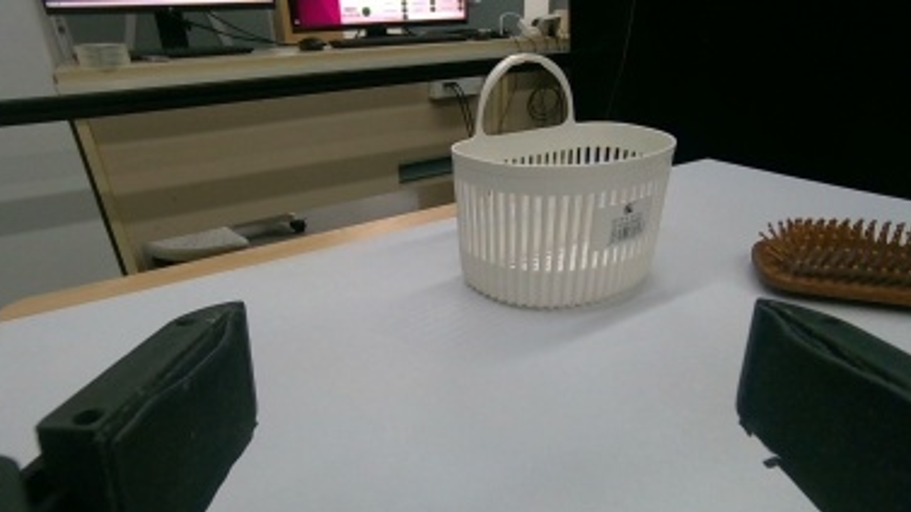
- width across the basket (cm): 14.3
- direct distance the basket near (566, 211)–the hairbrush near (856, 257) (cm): 21.7
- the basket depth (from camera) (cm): 32.2
